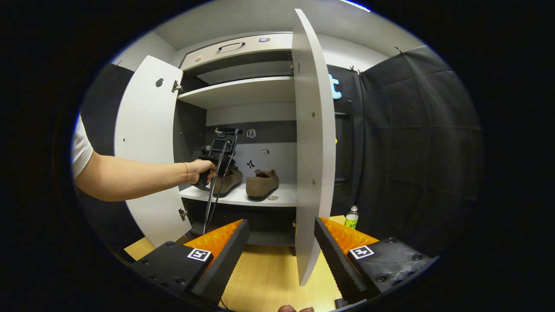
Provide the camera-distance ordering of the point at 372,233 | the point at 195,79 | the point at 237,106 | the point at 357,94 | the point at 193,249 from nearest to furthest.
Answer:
the point at 193,249
the point at 195,79
the point at 237,106
the point at 372,233
the point at 357,94

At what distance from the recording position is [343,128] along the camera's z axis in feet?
3.35

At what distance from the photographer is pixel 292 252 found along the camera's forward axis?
49.1cm

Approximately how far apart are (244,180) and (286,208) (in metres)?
0.30

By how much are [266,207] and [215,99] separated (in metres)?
0.69

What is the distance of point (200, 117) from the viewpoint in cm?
62.5

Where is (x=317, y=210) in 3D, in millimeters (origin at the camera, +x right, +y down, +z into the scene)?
(47, 71, 153)

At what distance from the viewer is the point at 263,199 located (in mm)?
454

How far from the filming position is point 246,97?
1.827 ft

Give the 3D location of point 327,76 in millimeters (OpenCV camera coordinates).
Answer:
(57, -109, 128)

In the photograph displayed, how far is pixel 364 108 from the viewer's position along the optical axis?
99.4 centimetres

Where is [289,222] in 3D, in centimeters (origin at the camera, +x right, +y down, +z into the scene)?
(5.3, 33.6, 58.9)

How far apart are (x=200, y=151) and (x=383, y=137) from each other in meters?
1.23

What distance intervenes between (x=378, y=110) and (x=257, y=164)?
3.375 feet

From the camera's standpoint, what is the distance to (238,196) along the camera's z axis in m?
0.48

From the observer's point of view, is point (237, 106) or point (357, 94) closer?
point (237, 106)

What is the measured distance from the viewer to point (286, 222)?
0.59 meters

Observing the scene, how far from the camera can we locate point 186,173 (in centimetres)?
29.6

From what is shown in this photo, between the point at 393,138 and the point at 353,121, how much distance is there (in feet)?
1.32

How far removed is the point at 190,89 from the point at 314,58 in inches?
23.75

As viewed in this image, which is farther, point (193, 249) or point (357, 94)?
point (357, 94)

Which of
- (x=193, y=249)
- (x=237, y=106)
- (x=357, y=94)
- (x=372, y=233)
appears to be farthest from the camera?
(x=357, y=94)

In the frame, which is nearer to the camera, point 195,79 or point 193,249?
point 193,249
